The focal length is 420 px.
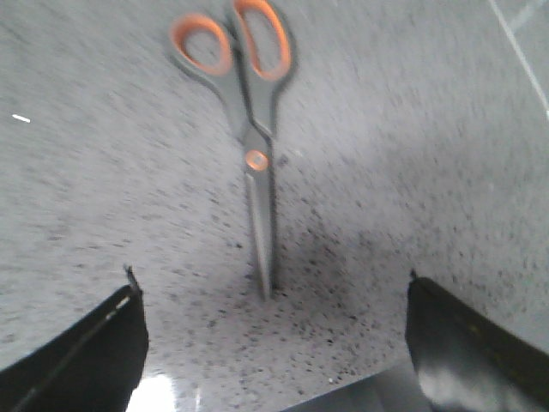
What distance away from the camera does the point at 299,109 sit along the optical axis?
0.271 m

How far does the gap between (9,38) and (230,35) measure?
0.443 feet

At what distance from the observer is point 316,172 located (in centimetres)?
26.0

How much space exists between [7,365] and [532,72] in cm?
37.1

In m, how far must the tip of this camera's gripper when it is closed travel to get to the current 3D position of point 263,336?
0.122

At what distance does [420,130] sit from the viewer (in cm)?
27.7

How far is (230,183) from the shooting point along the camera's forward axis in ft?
0.826

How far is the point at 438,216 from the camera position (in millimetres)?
261

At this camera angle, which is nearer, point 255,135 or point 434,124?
point 255,135

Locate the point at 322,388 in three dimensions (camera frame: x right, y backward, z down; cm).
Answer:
(2.4, -22.6, 10.2)

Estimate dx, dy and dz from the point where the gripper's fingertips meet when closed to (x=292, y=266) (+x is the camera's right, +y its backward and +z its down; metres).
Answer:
(0.008, -0.125, 0.008)

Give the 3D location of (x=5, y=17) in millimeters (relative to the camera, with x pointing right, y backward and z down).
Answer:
(-171, -264, -112)

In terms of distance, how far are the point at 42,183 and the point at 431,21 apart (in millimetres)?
277

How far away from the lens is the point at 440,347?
91 mm

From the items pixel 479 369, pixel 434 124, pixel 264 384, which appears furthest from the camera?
pixel 434 124

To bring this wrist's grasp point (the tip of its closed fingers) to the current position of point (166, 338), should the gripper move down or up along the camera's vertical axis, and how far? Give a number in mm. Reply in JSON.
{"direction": "down", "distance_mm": 43}

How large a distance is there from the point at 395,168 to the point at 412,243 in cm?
4.8

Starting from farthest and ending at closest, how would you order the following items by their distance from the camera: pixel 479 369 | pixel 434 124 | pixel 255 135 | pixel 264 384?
pixel 434 124 > pixel 255 135 > pixel 264 384 > pixel 479 369

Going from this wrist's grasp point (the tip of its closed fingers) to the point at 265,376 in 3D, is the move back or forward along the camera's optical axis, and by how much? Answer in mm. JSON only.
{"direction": "forward", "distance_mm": 108}

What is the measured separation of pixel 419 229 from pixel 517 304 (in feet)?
0.233

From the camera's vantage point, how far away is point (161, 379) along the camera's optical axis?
217mm

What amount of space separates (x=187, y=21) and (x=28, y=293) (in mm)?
184

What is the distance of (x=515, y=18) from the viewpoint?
0.314 m

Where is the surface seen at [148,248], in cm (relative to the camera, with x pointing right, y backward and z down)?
(-7.2, -23.6, 2.9)

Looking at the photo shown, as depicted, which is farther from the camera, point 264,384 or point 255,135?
point 255,135

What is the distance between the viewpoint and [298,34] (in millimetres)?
287
